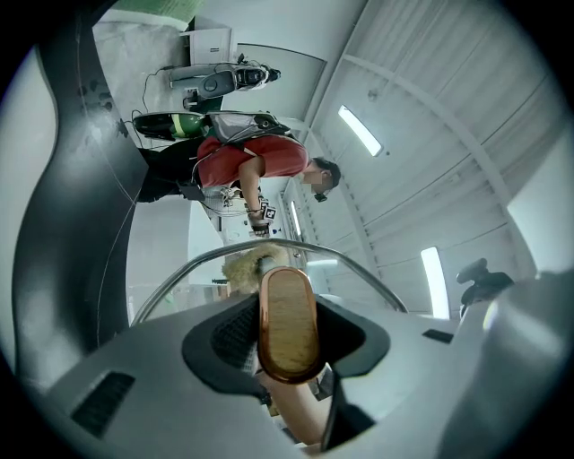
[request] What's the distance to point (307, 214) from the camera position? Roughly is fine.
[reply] 4.0 m
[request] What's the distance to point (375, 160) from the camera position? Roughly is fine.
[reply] 1.7 m
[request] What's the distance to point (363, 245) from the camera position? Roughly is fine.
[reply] 2.0 m
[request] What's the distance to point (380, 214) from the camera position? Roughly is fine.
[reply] 1.8 m
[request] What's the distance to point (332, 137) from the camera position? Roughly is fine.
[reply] 2.6 m
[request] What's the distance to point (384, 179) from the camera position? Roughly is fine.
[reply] 1.7 m
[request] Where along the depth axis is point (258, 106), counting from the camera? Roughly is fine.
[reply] 2.4 m
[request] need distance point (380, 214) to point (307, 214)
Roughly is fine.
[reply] 2.4 m
